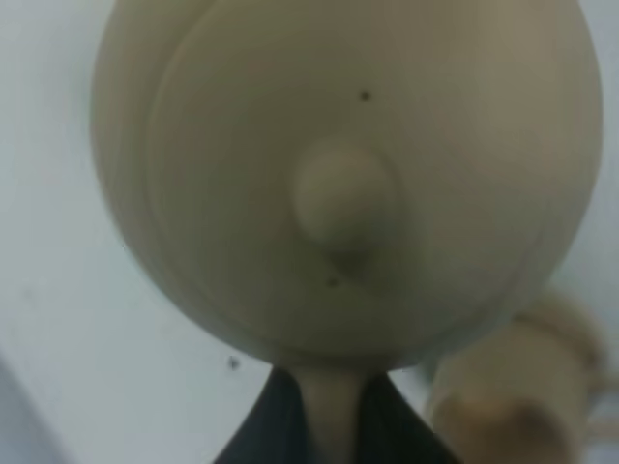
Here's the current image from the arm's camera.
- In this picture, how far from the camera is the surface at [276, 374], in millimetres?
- 113 mm
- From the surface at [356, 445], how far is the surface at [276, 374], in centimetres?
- 2.0 cm
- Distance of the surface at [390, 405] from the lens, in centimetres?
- 10.0 cm
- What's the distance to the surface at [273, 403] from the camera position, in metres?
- 0.102 m
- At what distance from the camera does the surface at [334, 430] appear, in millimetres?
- 100 mm
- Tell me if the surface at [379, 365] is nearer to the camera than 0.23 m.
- yes
